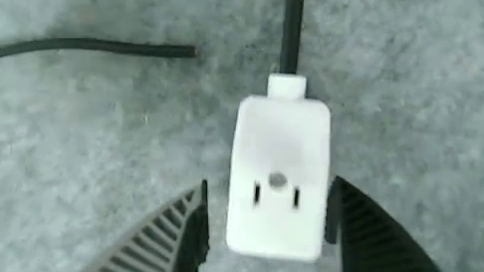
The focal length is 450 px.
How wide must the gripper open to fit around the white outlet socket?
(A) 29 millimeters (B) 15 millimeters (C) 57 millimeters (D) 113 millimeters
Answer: A
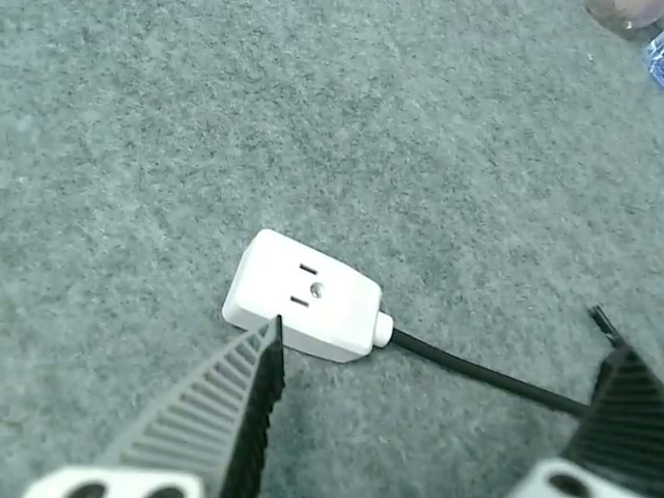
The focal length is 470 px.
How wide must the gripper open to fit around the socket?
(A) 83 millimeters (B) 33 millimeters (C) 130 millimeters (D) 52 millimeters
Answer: B
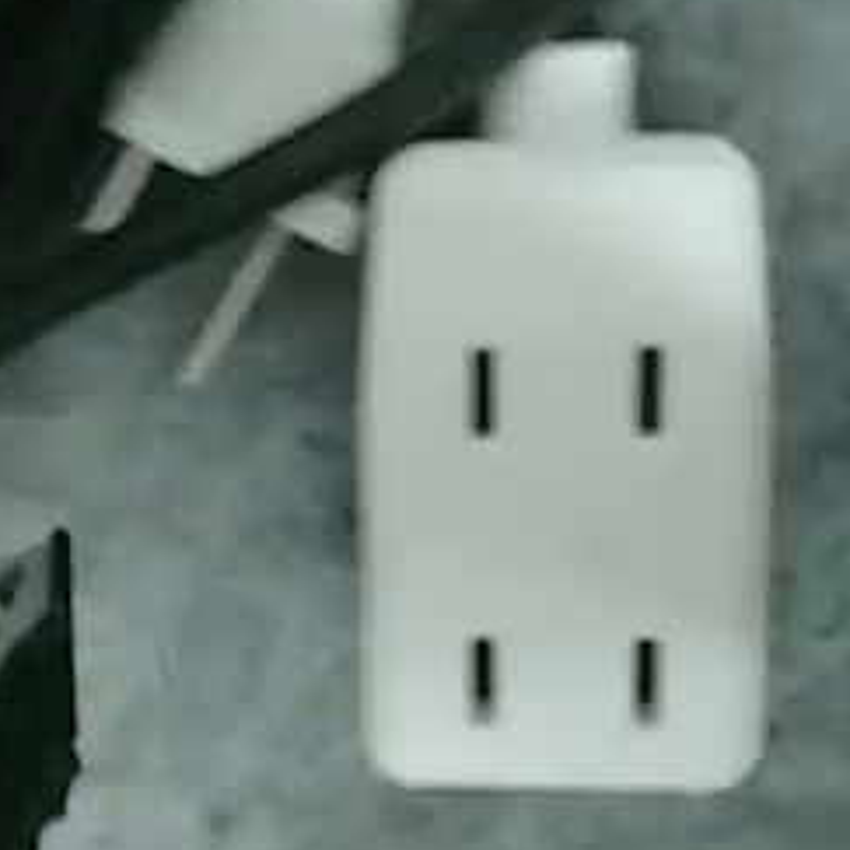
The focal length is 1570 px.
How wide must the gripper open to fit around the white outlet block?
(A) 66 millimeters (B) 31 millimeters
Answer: B
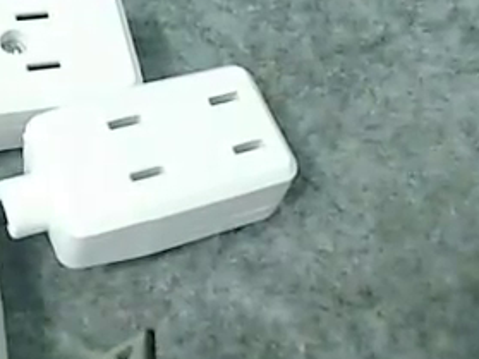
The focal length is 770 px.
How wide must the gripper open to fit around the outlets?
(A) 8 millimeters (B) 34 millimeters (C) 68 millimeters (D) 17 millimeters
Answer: B
